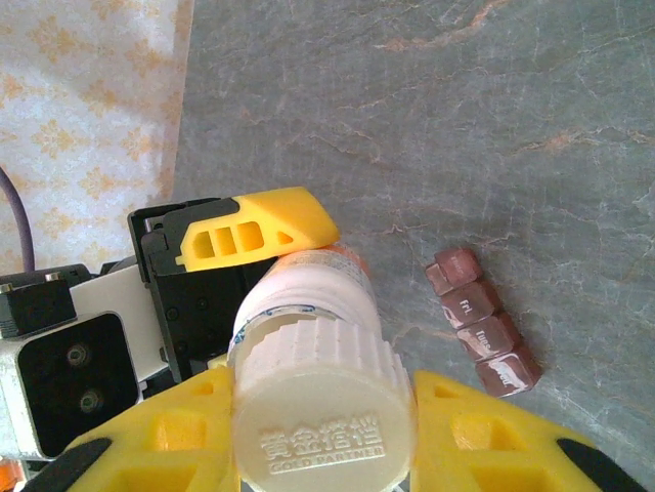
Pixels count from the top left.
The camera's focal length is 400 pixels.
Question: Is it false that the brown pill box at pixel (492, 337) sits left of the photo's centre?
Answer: yes

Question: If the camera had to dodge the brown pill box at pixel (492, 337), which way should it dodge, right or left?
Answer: left

